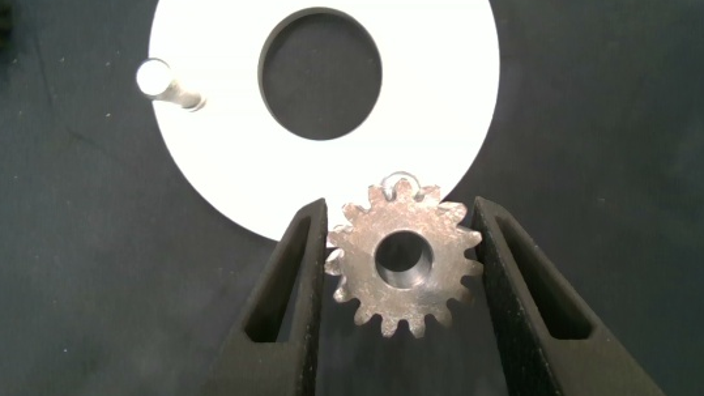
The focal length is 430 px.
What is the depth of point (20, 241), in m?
0.193
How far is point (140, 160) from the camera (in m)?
0.184
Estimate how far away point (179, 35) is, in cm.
16.7
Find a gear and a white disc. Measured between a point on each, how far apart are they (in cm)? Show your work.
Gear: pixel (408, 229), depth ≈ 10.8 cm
White disc: pixel (259, 170), depth ≈ 17.6 cm
Difference across the image ≈ 5.9 cm
Depth difference = 17.6 - 10.8 = 6.8 cm
Distance = √(difference across the image² + depth difference²) = √(5.9² + 6.8²) = 9.0 cm
